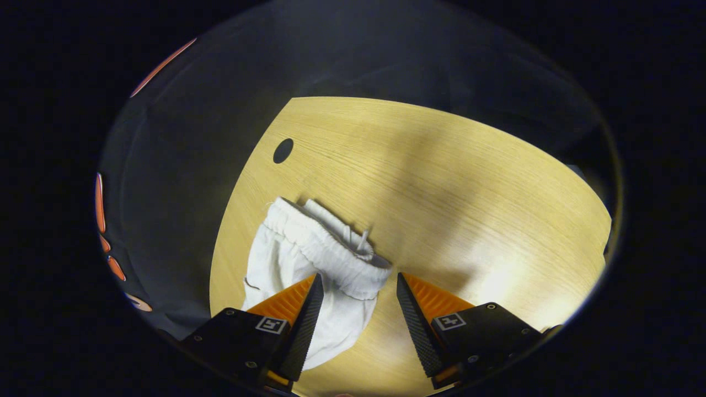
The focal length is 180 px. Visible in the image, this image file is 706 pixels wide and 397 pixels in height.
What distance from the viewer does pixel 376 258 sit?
14.8cm

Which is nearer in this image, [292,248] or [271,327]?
[271,327]

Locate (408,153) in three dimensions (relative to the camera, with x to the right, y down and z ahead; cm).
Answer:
(5.8, -5.9, 17.3)

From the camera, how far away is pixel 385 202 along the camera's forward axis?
171mm

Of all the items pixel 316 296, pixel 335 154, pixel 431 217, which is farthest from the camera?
pixel 335 154

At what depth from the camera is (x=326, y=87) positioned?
35.7 cm

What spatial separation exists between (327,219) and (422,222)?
0.093 metres

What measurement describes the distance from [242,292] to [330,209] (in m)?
0.271

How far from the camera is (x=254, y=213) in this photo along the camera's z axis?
0.896ft

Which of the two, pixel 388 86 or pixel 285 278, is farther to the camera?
pixel 388 86

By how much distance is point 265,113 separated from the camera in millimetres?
321

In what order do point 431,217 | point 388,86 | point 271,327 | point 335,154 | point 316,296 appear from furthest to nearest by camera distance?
1. point 388,86
2. point 335,154
3. point 431,217
4. point 316,296
5. point 271,327

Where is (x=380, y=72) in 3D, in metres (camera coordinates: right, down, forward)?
(0.074, -0.423, 0.368)

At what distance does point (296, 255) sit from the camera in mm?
163

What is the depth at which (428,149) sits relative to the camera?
0.165 meters

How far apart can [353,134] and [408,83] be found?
0.380 metres

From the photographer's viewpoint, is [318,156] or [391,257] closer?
[391,257]

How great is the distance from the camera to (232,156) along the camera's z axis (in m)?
0.310

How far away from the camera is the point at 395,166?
0.177m

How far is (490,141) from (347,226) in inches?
7.20

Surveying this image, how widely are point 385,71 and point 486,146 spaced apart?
0.429 m

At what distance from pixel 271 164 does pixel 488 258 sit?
13.67 inches

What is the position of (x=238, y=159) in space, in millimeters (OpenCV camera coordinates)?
(-264, -112, 329)
